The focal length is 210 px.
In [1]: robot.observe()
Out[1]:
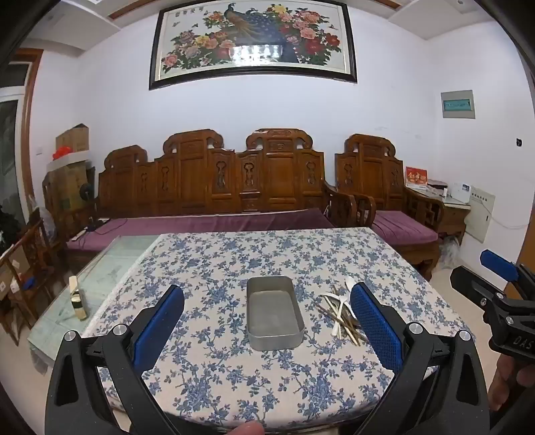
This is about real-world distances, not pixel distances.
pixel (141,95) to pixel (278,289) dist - 1.95 m
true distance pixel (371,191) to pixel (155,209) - 1.85 m
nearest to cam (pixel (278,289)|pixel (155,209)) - Pixel (278,289)
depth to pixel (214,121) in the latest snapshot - 1.46 m
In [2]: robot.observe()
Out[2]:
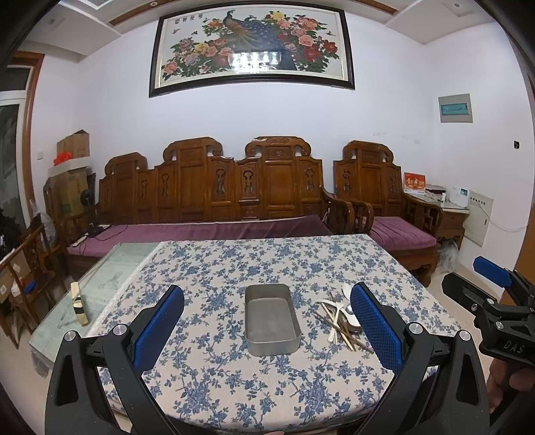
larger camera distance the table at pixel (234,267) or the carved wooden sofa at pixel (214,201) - The carved wooden sofa
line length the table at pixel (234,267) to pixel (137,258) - 0.46 m
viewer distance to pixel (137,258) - 0.79 m
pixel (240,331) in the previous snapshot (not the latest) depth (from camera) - 0.44 m
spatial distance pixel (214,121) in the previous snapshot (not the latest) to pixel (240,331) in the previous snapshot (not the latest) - 1.55 m
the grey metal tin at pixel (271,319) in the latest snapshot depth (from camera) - 0.50 m
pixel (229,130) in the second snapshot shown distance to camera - 1.51 m
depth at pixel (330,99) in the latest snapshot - 1.44 m
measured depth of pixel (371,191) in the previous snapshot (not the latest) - 1.60 m
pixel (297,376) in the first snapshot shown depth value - 0.33 m
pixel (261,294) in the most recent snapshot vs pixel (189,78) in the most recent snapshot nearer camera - Pixel (261,294) in the most recent snapshot
